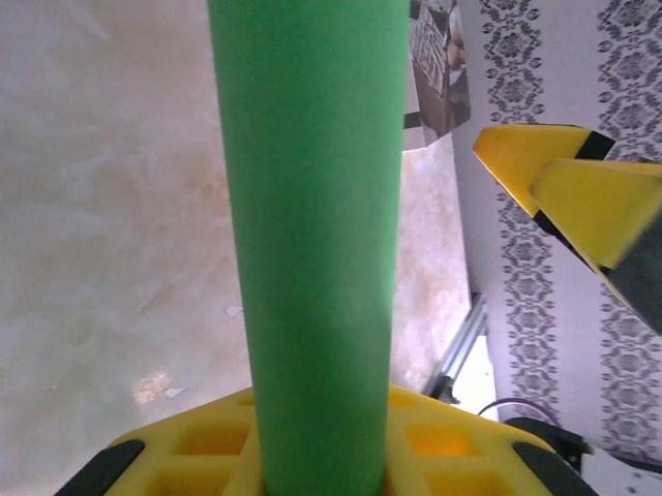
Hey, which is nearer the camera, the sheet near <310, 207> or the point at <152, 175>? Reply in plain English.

The nearer to the camera, of the sheet near <310, 207> and the point at <152, 175>, is the sheet near <310, 207>.

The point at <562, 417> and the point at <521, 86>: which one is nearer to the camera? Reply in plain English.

Between the point at <521, 86> and the point at <562, 417>, the nearer to the camera turns out to be the point at <521, 86>.

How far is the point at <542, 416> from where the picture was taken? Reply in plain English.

Seen from the camera, the point at <542, 416> lies at a depth of 69.8 cm.

